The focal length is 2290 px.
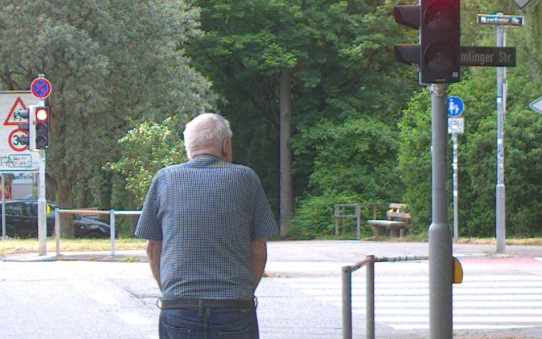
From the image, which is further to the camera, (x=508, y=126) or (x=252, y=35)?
(x=252, y=35)

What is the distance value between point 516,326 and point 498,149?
74.0 ft

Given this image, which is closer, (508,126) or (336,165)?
(508,126)

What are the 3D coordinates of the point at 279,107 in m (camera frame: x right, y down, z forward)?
(0.25, -1.80, 67.33)

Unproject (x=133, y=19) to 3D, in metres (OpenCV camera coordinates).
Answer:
(-3.29, -3.56, 54.61)

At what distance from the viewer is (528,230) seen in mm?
48545

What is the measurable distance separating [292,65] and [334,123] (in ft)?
8.33

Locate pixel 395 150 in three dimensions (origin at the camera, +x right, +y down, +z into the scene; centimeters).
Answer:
(352, -52, 6494)

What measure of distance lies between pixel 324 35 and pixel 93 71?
11.6m

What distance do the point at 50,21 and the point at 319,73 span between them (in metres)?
22.4

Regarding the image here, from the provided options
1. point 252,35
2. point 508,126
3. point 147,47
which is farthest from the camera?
point 252,35

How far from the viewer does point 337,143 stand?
213ft

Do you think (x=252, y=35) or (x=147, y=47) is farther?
(x=252, y=35)

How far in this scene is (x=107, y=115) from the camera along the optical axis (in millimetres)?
57078

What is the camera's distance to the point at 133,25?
54.4 meters

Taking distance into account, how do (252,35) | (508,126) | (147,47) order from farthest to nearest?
(252,35) > (147,47) > (508,126)

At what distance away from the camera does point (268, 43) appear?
2518 inches

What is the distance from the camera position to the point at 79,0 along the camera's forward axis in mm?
54367

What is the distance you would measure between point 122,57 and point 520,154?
45.9 ft

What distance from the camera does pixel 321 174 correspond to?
68.2 metres

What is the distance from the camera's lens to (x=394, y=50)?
65.2 metres

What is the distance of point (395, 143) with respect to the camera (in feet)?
209

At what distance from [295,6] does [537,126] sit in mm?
17382
